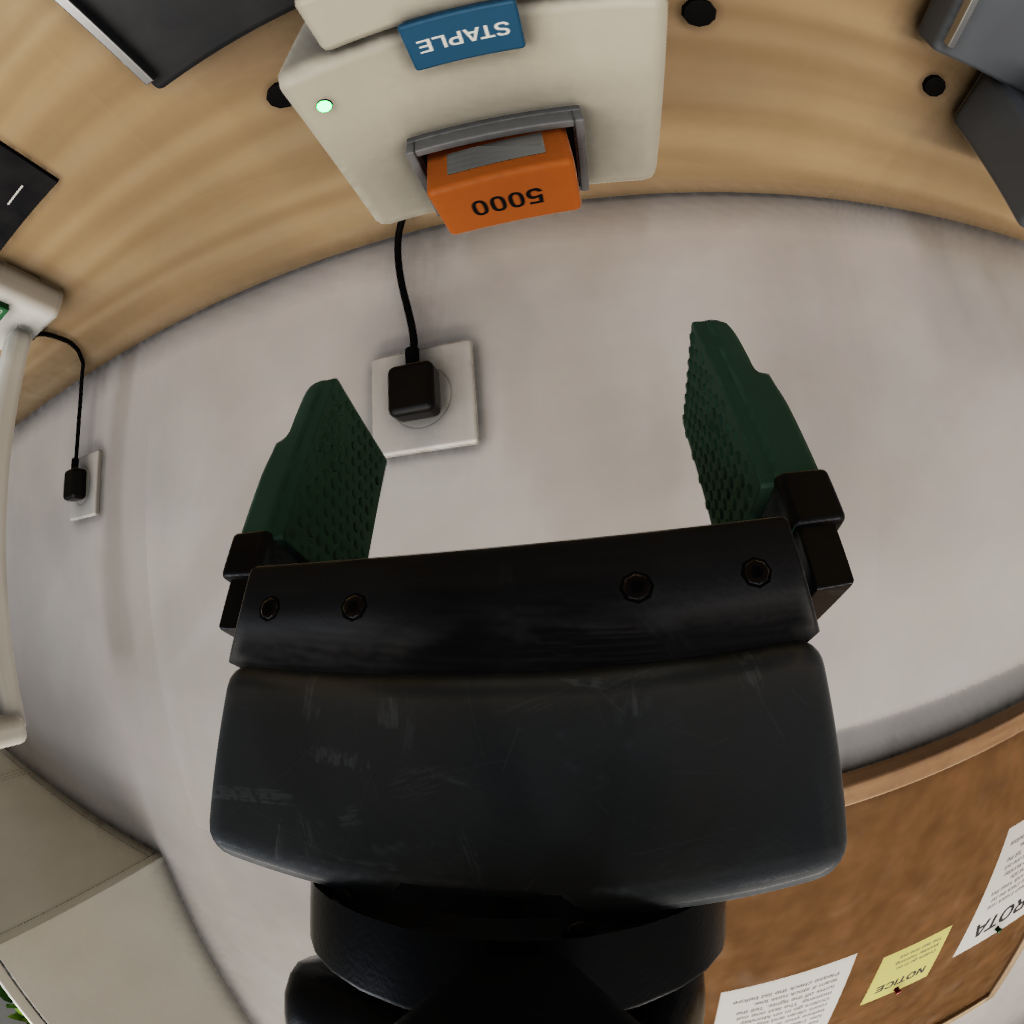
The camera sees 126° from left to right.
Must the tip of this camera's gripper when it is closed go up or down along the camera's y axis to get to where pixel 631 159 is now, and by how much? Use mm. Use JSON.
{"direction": "up", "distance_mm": 134}

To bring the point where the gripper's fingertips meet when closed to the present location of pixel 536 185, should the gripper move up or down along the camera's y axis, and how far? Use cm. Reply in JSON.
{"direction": "up", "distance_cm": 9.7}

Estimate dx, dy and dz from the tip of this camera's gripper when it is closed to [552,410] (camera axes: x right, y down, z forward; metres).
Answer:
(0.028, -0.041, 0.204)

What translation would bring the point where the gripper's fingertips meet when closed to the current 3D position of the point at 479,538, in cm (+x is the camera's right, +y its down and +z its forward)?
(-2.5, 5.2, 20.6)

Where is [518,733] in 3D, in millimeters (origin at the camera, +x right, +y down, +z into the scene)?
(1, 28, 54)

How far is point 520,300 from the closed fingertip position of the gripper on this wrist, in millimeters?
255

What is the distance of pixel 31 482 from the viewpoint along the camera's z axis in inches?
18.77

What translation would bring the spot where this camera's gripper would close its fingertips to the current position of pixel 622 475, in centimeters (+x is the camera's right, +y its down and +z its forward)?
(7.5, 0.7, 19.1)

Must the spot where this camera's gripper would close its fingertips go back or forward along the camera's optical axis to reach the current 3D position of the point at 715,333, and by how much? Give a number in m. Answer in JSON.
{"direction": "back", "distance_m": 0.029}

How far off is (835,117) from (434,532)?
0.460 meters

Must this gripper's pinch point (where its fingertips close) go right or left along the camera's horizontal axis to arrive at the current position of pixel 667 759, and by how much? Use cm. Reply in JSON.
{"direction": "right", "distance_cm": 1.7}

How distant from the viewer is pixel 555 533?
1.062ft

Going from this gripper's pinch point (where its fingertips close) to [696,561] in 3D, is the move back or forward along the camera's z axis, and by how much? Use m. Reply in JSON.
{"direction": "back", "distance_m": 0.064}

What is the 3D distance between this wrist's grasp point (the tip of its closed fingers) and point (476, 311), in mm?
258

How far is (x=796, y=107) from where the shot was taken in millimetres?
204

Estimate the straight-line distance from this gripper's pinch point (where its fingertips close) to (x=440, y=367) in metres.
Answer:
0.233

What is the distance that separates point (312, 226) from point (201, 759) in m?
0.535

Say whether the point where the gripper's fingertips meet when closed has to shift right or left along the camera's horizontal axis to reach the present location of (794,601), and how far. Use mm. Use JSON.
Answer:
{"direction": "right", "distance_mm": 38}

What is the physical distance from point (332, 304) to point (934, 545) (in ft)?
1.840

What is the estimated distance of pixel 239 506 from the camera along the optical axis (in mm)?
375
